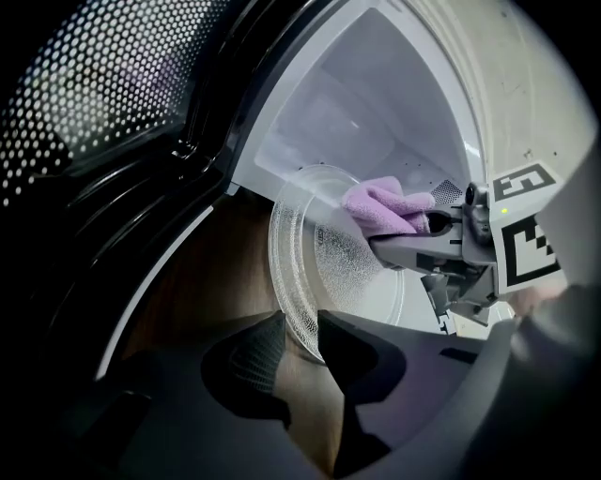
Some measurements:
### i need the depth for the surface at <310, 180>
153 mm

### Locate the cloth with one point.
<385, 204>

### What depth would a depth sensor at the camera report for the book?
This photo doesn't show any book.

